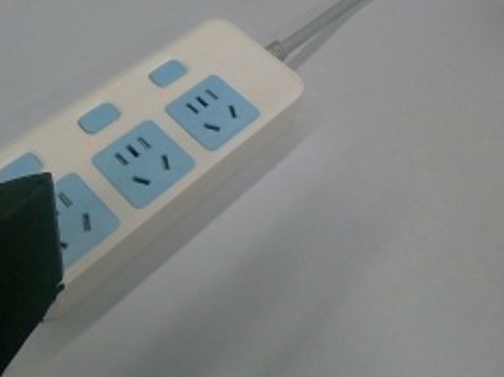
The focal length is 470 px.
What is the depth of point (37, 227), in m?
0.08
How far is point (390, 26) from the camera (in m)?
0.31
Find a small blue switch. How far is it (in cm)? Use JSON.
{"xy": [164, 76], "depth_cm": 23.5}
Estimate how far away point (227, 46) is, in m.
0.25
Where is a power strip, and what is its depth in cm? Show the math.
Position in the image: (147, 143)
Edge pixels: (84, 97), (179, 214)
Size in the image = √((179 - 84)² + (214 - 97)²) = 151 px
True size ≈ 7.3 cm
Depth = focal length · true size / size in the image = 470 · 7.3 / 151 = 22.7 cm
